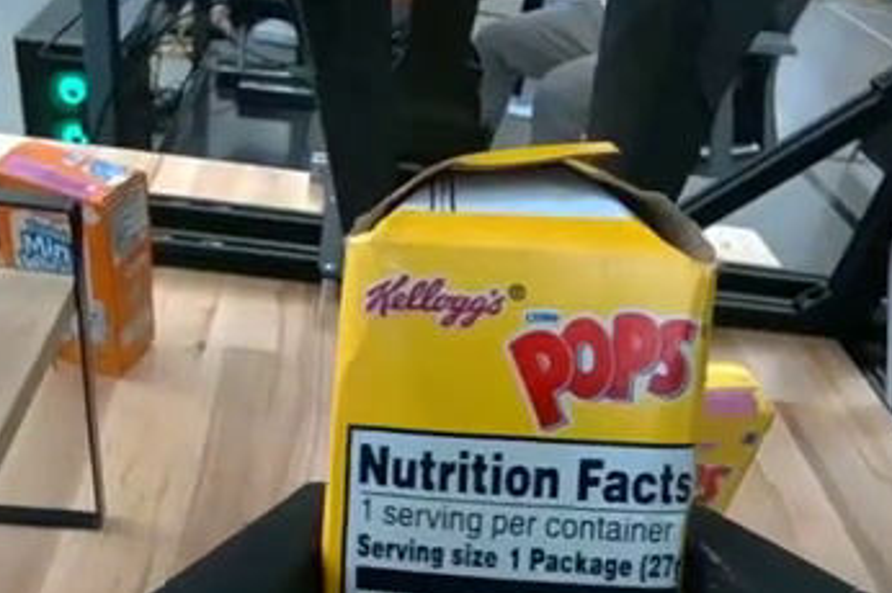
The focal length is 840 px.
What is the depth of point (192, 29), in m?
2.496
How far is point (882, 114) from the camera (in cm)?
57.2
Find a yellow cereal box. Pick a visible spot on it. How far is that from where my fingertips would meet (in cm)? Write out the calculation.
Where the fingertips would meet: pixel (495, 524), depth ≈ 11.0 cm
Yellow cereal box: pixel (529, 272), depth ≈ 8.0 cm
Ahead = object depth - fingertip depth = 8.0 - 11.0 = -3.0 cm
Right of the fingertips ≈ 0.1 cm
Down from the fingertips ≈ -2.9 cm
Straight-line distance = √(ahead² + right² + down²) = √((-3.0)² + 0.1² + (-2.9)²) = 4.2 cm
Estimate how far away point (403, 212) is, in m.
0.085
